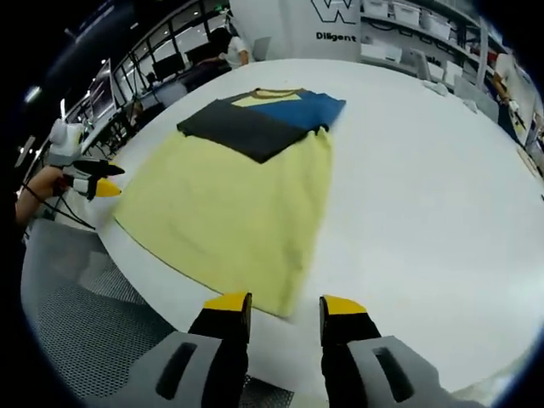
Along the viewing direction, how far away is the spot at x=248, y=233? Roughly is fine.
0.16 metres
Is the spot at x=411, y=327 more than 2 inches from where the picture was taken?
yes
